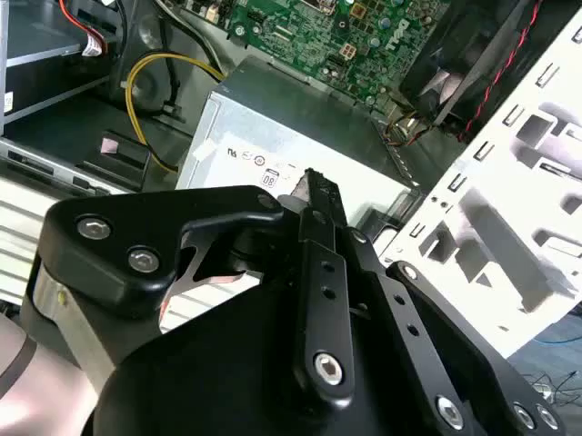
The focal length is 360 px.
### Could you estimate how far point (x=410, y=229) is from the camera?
8.8 in

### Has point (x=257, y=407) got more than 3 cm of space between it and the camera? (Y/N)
Y

